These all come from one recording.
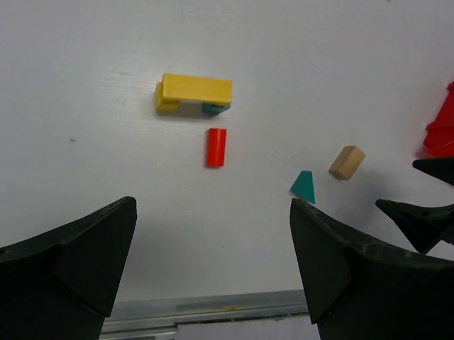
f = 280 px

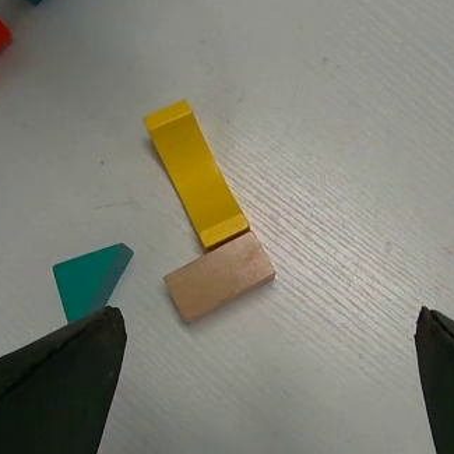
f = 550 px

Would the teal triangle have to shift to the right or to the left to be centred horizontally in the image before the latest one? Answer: left
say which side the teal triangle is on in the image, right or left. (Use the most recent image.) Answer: left
